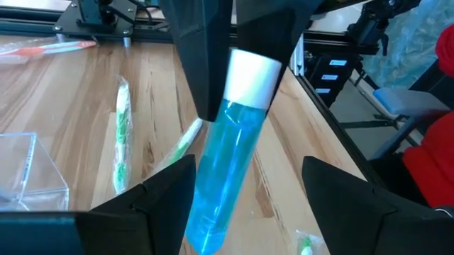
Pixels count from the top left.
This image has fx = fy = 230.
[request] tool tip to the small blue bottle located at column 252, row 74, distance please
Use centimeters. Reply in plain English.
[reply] 4.6 centimetres away.
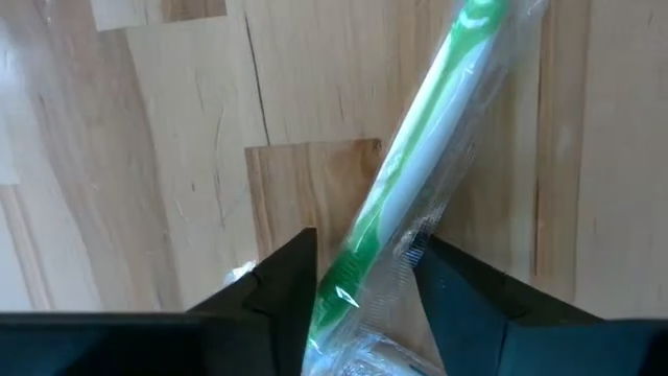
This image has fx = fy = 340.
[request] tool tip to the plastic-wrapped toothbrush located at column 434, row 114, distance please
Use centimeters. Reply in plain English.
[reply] 5.1 centimetres away.
